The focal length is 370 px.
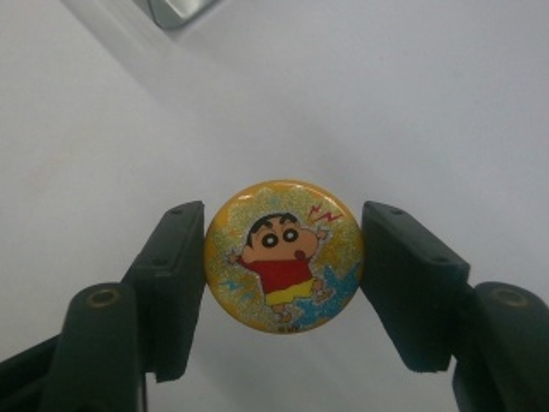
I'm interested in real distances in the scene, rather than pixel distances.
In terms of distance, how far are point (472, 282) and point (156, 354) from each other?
156mm

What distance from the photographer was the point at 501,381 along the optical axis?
5.5cm

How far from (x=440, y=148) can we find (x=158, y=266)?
0.527ft

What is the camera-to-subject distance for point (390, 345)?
0.166m

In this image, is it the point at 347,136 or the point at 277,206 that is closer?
the point at 277,206

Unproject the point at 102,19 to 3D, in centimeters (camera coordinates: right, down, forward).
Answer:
(-8.5, -9.2, 17.6)

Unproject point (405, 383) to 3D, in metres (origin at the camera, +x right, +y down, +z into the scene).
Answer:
(0.056, 0.076, 0.164)

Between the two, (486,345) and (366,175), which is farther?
(366,175)

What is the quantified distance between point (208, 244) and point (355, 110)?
0.125 meters

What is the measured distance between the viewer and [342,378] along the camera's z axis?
0.161m

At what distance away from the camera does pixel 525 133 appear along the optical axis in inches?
7.62

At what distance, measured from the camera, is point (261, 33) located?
7.27 inches

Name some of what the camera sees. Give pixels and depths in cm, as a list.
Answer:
- round yellow cartoon badge (285,256): 8.4 cm

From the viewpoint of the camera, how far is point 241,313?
86 millimetres

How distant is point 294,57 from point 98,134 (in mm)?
101

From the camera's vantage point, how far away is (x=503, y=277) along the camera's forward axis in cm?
17.8

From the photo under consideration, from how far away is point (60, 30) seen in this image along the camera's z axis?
0.564 ft

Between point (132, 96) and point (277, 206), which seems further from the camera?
point (132, 96)
